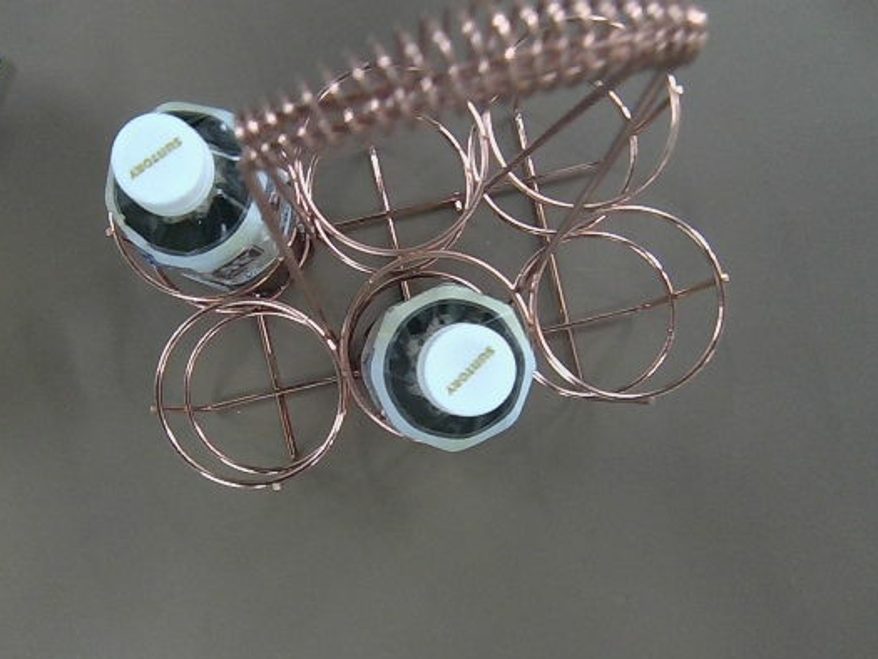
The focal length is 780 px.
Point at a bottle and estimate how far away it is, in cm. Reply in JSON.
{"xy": [449, 360], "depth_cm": 29.6}
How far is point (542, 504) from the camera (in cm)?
48.7
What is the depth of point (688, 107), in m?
0.481
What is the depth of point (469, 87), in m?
0.194
